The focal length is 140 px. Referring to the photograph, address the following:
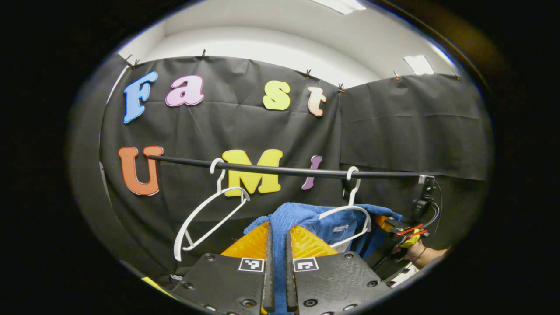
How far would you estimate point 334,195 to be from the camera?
0.94 metres

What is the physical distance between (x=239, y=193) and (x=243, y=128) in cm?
35.4

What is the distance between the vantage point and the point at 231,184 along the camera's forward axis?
0.63m

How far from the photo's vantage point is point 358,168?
787 millimetres

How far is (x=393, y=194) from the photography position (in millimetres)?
579

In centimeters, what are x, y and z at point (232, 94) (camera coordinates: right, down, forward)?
(-22.2, -36.2, 58.5)

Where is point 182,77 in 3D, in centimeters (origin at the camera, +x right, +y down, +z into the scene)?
(-45.5, -44.8, 42.9)

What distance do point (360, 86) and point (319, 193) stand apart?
91.2 cm

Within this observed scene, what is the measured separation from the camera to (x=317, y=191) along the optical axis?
34.26 inches

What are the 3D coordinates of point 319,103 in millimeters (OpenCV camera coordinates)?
(269, -421, 824)

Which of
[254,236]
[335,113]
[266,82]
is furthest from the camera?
[335,113]

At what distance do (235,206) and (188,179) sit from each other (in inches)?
10.88

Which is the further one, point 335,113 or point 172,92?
point 335,113

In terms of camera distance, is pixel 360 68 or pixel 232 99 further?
pixel 360 68

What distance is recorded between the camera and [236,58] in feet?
1.75

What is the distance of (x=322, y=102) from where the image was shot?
2.761 ft

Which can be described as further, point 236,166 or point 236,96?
point 236,96

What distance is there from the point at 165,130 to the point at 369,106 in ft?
3.75

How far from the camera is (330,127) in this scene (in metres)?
0.88

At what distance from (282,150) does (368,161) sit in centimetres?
53.0

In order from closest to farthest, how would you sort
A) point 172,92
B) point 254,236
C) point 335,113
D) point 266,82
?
point 254,236 < point 172,92 < point 266,82 < point 335,113

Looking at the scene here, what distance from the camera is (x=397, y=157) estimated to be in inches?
22.27

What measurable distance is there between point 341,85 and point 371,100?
478mm
